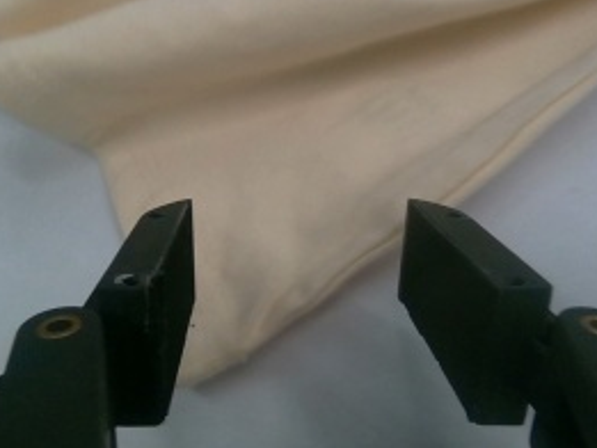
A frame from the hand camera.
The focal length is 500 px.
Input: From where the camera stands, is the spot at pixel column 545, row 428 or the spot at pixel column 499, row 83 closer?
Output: The spot at pixel column 545, row 428 sits closer.
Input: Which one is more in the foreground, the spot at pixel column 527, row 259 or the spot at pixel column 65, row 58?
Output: The spot at pixel column 527, row 259 is closer to the camera.
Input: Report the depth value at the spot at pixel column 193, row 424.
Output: Somewhere near 0.115 m.
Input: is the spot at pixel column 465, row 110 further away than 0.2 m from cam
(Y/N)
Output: N
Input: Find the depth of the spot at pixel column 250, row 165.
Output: That's 0.152 m.
